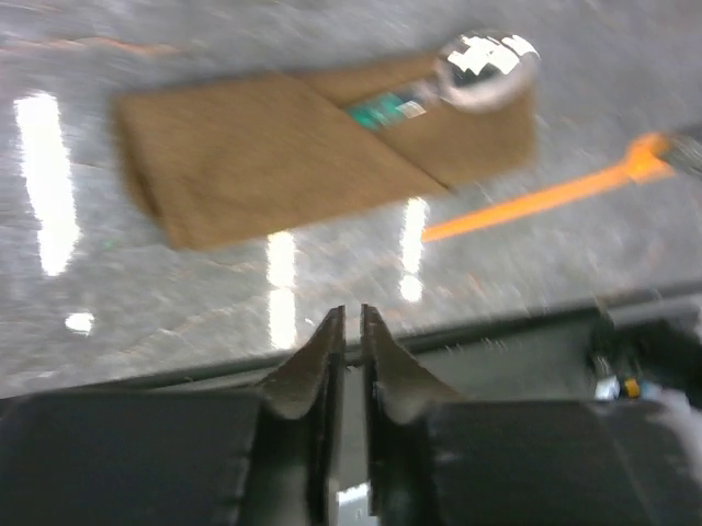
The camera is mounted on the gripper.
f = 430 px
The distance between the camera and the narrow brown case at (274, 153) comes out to 22.6 centimeters.
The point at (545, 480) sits 3.0 centimeters from the camera.
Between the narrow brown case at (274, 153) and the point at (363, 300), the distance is 12.8 centimeters.
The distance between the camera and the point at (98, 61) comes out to 20.2 centimeters.
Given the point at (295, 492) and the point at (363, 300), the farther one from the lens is the point at (363, 300).
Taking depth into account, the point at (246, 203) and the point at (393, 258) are 12.0 centimeters apart.
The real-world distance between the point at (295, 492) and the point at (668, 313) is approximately 57.2 centimeters.
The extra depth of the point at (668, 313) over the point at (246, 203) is 26.6 centimeters.
